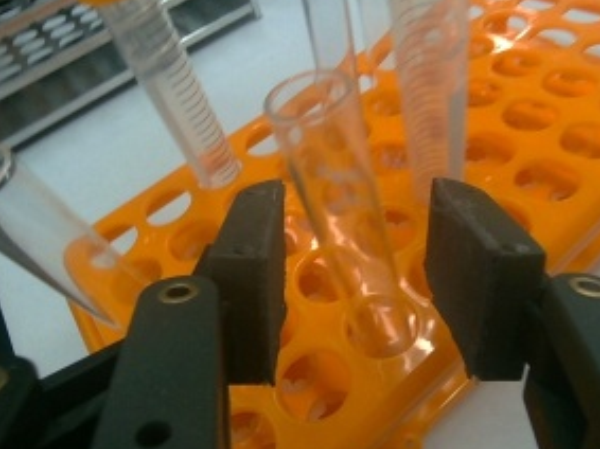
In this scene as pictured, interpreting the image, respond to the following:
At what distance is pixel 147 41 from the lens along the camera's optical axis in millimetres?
123

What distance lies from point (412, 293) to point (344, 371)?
28 millimetres

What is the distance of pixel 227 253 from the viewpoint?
7.8 centimetres

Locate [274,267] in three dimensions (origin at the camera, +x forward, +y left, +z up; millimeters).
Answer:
(86, 5, -8)

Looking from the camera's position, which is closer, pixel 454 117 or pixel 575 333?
pixel 575 333

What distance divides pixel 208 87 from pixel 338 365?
0.246 meters

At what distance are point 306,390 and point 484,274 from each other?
0.064 m

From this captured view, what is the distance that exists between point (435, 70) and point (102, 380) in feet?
0.287

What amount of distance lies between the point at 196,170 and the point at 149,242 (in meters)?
0.029

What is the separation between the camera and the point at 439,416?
12.2 centimetres

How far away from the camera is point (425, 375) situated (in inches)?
4.29

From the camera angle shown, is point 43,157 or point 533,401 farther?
point 43,157

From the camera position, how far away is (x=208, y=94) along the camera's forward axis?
1.015ft

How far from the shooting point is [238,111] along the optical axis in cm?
28.7

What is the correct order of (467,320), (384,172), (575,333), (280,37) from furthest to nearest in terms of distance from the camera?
1. (280,37)
2. (384,172)
3. (467,320)
4. (575,333)

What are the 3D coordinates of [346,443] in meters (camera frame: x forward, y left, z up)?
(0.103, -0.011, -0.050)

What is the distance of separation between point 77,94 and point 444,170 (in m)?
0.291

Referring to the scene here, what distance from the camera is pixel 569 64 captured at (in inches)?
6.47

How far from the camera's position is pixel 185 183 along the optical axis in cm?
17.5

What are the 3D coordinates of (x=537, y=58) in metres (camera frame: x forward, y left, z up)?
(0.172, -0.091, 0.064)

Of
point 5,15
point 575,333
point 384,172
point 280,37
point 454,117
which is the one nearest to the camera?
point 575,333

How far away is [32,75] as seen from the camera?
0.302 m

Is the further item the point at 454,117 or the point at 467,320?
the point at 454,117
